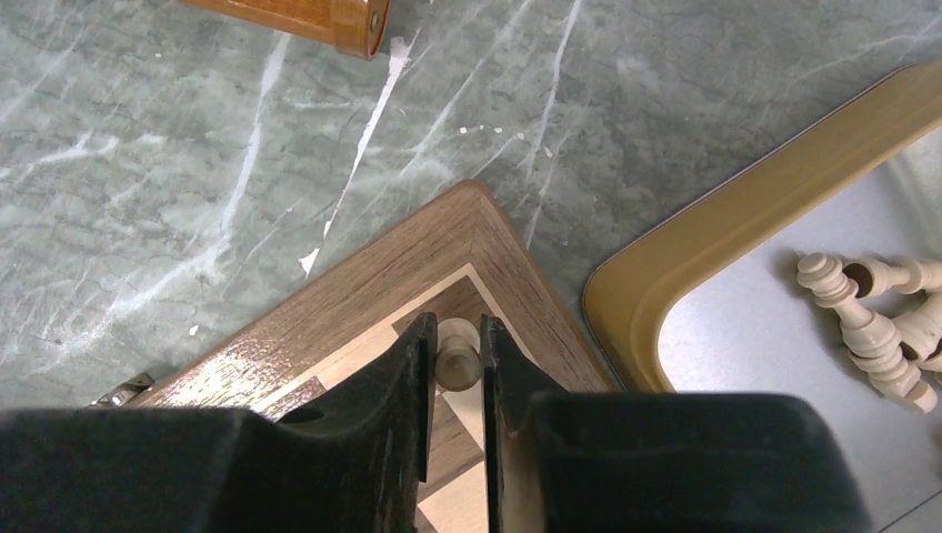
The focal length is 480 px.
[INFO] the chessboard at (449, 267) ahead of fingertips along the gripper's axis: 2 centimetres
